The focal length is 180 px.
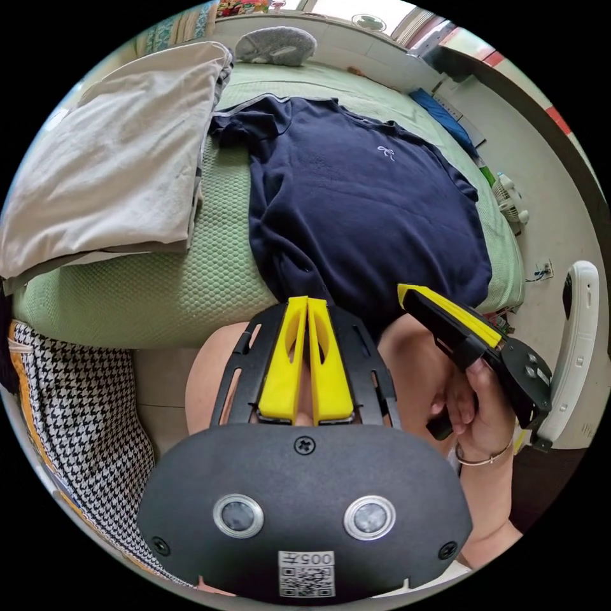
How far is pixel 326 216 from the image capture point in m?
0.248

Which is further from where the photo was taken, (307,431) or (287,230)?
(287,230)

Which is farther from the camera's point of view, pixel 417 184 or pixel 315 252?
pixel 417 184

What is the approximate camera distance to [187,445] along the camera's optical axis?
0.138ft

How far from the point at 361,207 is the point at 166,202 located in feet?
0.933

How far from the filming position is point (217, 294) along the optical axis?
221 millimetres

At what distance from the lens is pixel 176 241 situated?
17.1 centimetres

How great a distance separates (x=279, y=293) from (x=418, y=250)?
0.844 ft

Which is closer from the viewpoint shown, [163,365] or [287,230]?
[287,230]

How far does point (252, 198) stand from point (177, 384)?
2.720 feet

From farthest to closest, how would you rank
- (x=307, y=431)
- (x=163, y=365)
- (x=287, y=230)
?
(x=163, y=365)
(x=287, y=230)
(x=307, y=431)

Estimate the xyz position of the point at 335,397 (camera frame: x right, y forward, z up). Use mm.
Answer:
(11, 68, -37)

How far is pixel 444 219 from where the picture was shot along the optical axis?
1.035ft

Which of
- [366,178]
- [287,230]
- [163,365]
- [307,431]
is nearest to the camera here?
[307,431]

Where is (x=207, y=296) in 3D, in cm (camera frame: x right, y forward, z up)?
(-13.6, 21.7, 1.6)

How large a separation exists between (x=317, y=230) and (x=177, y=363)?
2.652 ft

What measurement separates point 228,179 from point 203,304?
20.1 cm

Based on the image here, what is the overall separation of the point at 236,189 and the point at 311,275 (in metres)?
0.181

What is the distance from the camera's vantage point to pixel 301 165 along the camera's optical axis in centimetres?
25.5

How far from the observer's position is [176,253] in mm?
204

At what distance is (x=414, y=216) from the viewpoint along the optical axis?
0.292 m

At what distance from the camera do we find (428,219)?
30.2 cm

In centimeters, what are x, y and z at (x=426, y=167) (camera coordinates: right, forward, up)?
(32.6, 33.3, 39.0)
